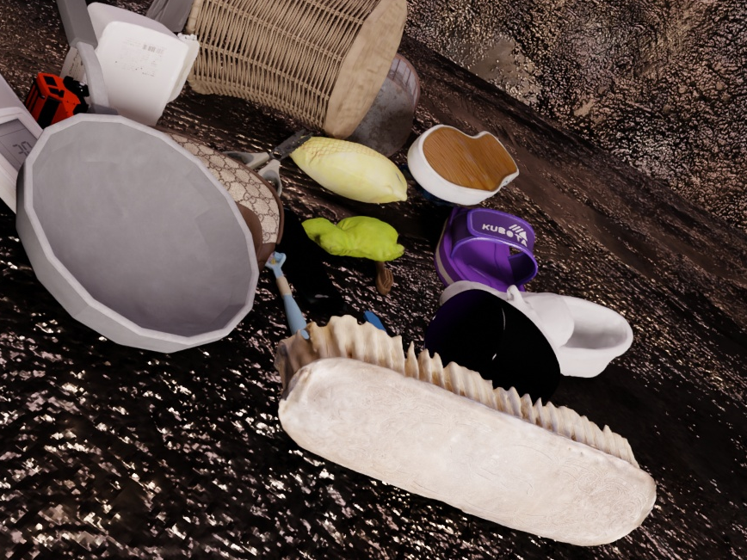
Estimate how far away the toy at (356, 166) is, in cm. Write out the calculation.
Edges: (289, 154), (407, 198)
Real span across the line of sight ≈ 15.2 cm
Apparent span = √((407 − 289)² + (198 − 154)²) = 126 px
Focal length ≈ 790 px
Depth = focal length × real span ÷ apparent span = 790 × 15.2 ÷ 126 = 95.3 cm
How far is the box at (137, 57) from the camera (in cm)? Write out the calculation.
Edges: (71, 48), (178, 95)
Real span across the line of sight ≈ 12.0 cm
Apparent span = √((178 − 71)² + (95 − 48)²) = 117 px
Depth = focal length × real span ÷ apparent span = 790 × 12.0 ÷ 117 = 81.0 cm
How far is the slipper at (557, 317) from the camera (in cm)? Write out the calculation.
Edges: (441, 293), (623, 353)
Real span across the line of sight ≈ 18.7 cm
Apparent span = √((623 − 441)² + (353 − 293)²) = 192 px
Depth = focal length × real span ÷ apparent span = 790 × 18.7 ÷ 192 = 76.9 cm
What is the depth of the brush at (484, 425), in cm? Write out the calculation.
Edges: (277, 360), (650, 512)
Real span across the line of sight ≈ 26.2 cm
Apparent span = √((650 − 277)² + (512 − 360)²) = 403 px
Depth = focal length × real span ÷ apparent span = 790 × 26.2 ÷ 403 = 51.4 cm
